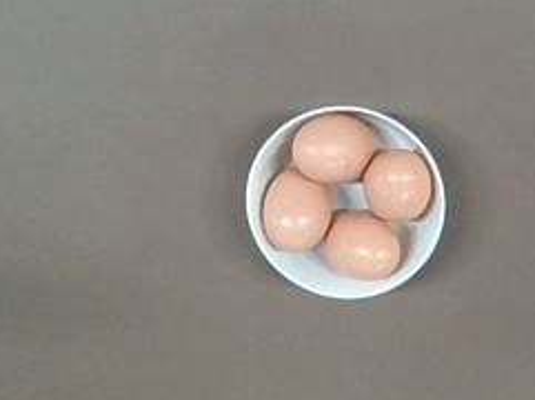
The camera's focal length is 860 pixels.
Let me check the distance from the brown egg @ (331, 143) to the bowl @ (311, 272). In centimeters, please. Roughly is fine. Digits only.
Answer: 9
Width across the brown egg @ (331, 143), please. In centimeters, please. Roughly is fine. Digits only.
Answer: 5
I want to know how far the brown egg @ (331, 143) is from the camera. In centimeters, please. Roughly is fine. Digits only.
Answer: 50
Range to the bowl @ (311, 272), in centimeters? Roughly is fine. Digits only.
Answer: 54
